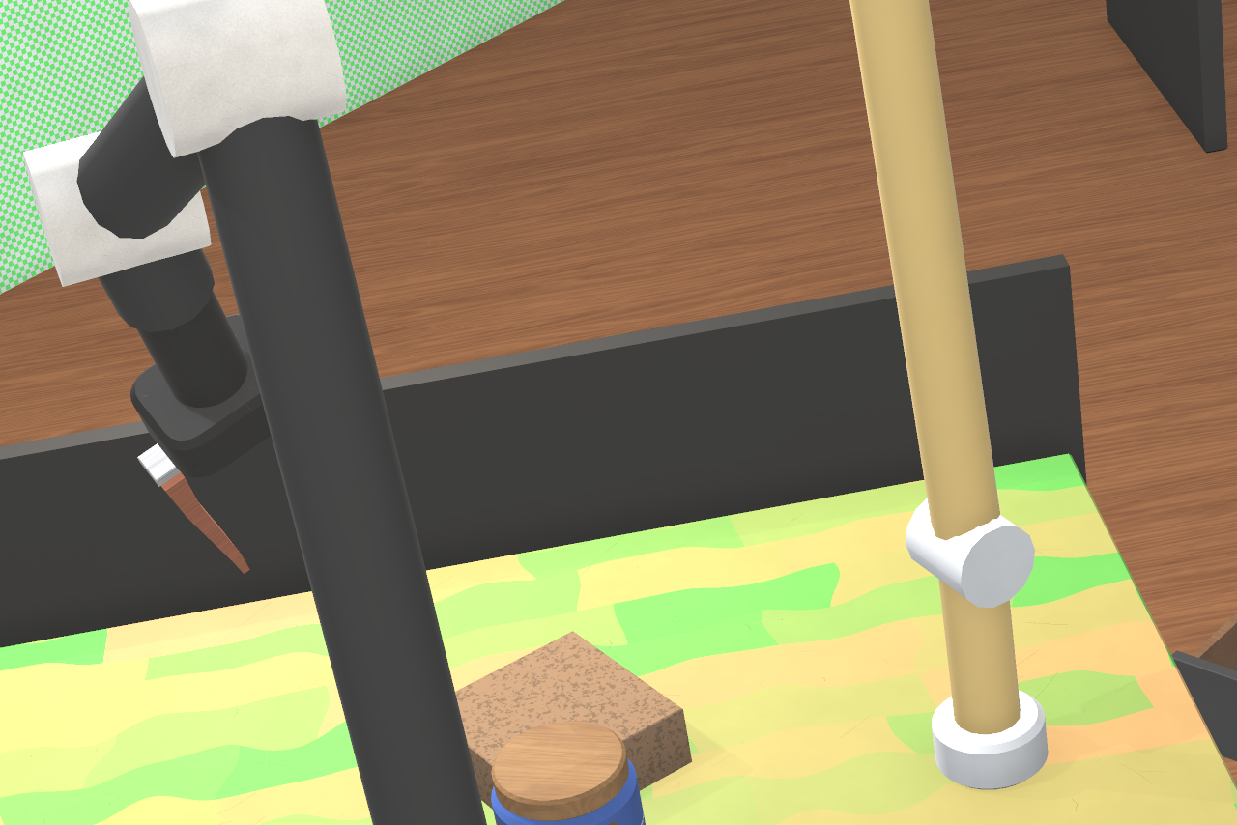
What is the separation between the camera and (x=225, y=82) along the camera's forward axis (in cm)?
100.5

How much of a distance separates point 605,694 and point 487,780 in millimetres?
97

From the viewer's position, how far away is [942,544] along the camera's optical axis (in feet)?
5.238

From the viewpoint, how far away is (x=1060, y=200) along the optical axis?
3800 mm

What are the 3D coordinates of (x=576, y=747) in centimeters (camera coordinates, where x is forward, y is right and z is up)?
(152.7, -2.4, -19.3)

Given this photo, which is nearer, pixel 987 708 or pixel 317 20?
pixel 317 20

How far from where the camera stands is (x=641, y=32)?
15.190 ft

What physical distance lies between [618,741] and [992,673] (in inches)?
10.14

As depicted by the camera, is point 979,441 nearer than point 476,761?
Yes

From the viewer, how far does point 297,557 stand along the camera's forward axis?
198.2cm

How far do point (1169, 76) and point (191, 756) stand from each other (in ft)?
8.338

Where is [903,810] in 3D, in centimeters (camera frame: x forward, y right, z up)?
(166.2, 17.8, -25.0)

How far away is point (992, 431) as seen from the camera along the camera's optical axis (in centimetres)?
198.7

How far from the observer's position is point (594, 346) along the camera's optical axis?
6.334ft

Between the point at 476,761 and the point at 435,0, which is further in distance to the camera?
the point at 435,0

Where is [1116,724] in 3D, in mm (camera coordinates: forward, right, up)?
(1706, 320, -200)

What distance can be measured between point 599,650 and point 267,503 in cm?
31.2

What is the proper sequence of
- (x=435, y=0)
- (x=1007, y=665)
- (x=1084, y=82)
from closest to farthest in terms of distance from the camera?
1. (x=1007, y=665)
2. (x=1084, y=82)
3. (x=435, y=0)

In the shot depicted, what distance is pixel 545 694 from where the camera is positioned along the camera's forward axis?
69.10 inches

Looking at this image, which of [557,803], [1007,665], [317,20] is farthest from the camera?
[1007,665]

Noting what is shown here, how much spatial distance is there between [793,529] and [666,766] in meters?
0.298

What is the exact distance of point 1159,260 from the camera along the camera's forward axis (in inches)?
141.51

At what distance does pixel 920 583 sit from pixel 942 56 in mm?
2565
